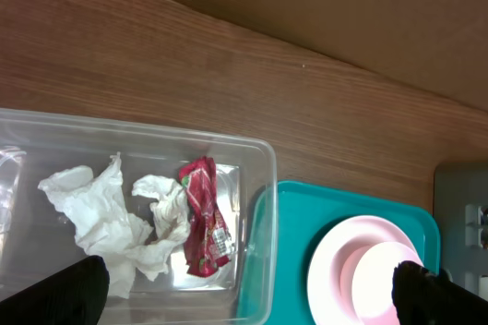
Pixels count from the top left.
(1) Please say if the red wrapper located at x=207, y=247 is on the left or right of the tool.
Solution: Left, judging by the image.
(2) whats the distance gripper tips -> the pale pink plate located at x=363, y=231
[centimeters]
Solution: Around 37.4 cm, I'd say.
(3) How far in the gripper's pointing direction does the red wrapper lie beyond the fingertips in centimeters?
Solution: Roughly 19.6 cm.
